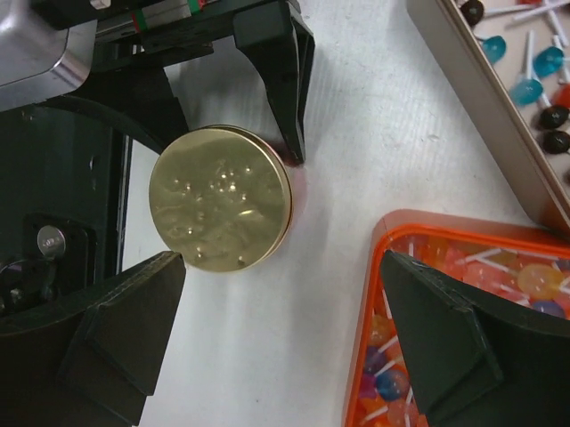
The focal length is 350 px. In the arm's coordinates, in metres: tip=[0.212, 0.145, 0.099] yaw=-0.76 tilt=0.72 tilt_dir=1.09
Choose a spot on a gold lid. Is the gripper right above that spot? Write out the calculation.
Gold lid: at (220, 196)
Going straight down, the gripper lands at: (311, 213)
Offset right in the picture ≈ -0.040 m
Offset up in the picture ≈ 0.019 m
Picture right, in the arm's axes = (cos(yaw), sin(yaw)) = (cos(-0.76), sin(-0.76)) = (0.725, -0.689)
Picture up, in the arm's axes = (-sin(yaw), cos(yaw)) = (0.689, 0.725)
Move = offset right · picture right + offset up · picture up = -0.040 · (0.725, -0.689) + 0.019 · (0.689, 0.725) = (-0.016, 0.041) m
Goal = tip + move = (0.212, 0.145) + (-0.016, 0.041) = (0.196, 0.186) m
Length of the move = √((-0.016)² + 0.041²) = 0.044 m
Lined up (within 0.02 m)? 0.044 ≥ 0.02, so no
